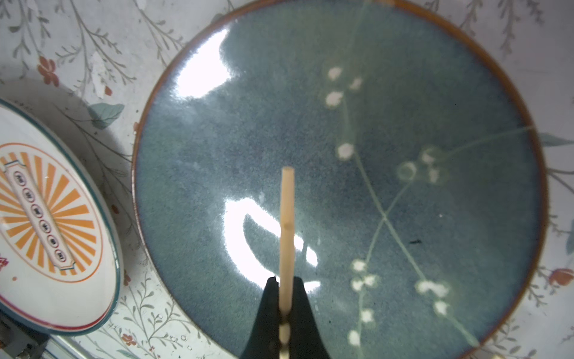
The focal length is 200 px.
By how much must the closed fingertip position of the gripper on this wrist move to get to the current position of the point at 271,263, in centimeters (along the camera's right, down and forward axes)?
(-1.0, 0.7, 4.5)

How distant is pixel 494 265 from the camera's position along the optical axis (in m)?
0.100

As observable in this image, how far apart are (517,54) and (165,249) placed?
0.723ft

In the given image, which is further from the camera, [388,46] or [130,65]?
[130,65]

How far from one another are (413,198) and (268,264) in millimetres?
99

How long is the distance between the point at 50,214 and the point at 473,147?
0.302m

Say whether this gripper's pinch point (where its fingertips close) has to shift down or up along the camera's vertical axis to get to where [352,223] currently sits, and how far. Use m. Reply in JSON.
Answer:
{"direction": "up", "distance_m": 0.023}

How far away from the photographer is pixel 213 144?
118 mm

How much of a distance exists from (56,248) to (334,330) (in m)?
0.250

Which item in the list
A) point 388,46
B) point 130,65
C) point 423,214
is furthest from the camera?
point 130,65

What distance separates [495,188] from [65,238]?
0.308 metres

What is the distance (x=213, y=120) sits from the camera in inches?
4.38

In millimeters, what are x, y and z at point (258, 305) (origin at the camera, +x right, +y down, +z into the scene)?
(-20, 88, 147)

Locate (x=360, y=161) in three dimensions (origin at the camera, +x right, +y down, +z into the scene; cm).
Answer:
(4.2, -0.7, 11.2)

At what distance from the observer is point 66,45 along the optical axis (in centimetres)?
13.7

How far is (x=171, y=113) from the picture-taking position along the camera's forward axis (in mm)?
107

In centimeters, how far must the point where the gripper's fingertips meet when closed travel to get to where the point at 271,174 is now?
5.9

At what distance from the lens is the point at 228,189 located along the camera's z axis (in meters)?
0.129

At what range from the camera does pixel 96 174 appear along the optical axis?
160 mm

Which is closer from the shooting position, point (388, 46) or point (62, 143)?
point (388, 46)

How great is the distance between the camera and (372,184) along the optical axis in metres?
0.114

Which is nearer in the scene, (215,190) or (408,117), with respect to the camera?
(408,117)

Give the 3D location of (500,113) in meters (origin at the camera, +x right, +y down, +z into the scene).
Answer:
(0.089, -0.024, 0.082)

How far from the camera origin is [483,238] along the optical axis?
100 millimetres

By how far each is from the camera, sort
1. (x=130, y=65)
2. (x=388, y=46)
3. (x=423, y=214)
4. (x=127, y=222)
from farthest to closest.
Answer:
1. (x=127, y=222)
2. (x=130, y=65)
3. (x=423, y=214)
4. (x=388, y=46)

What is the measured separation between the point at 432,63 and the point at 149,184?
157mm

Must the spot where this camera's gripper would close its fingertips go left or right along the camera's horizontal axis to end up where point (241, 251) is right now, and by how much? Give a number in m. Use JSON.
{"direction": "left", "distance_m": 0.031}
